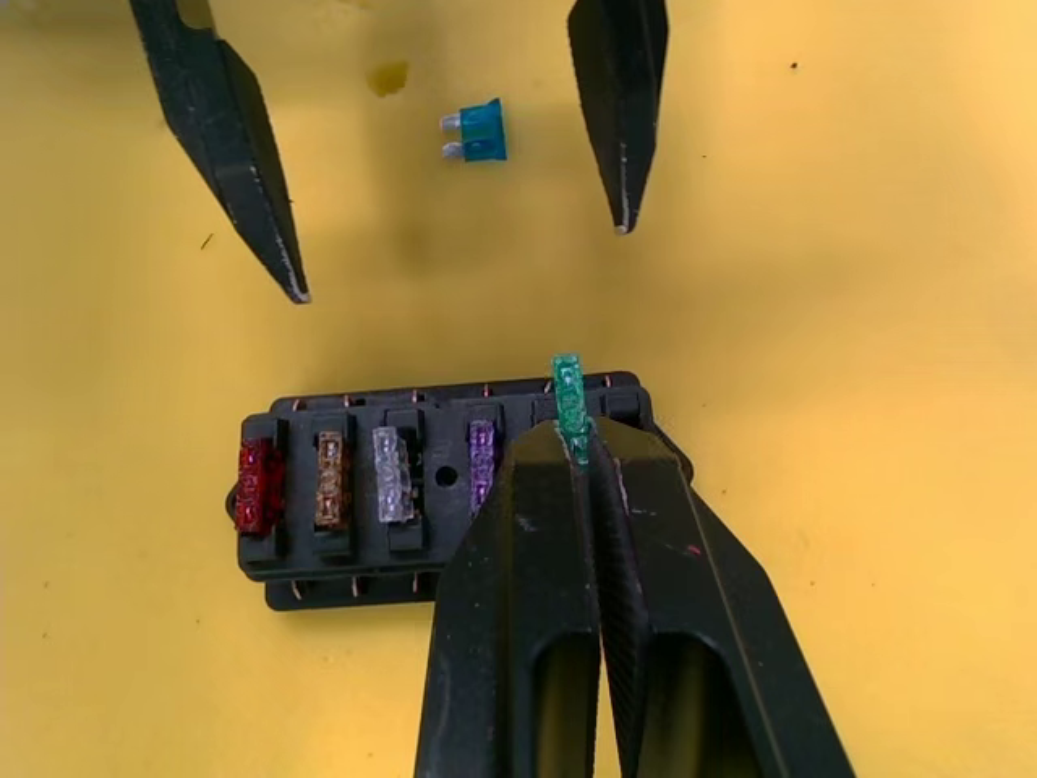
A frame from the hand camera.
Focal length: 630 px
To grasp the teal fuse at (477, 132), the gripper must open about 18 millimeters.
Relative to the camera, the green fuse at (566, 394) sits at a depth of 103 millimeters.
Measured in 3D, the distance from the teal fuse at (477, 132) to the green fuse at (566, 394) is 107 millimeters.
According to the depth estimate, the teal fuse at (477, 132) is 178 millimeters from the camera.
